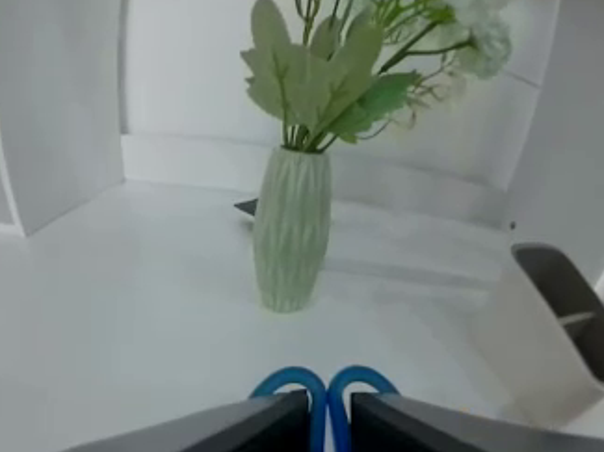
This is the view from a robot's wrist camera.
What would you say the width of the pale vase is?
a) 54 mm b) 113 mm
a)
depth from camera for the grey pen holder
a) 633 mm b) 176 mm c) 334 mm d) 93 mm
b)
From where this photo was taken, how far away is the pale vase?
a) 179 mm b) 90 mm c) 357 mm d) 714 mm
a)
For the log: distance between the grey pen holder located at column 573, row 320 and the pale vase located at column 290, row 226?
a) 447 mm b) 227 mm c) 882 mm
b)
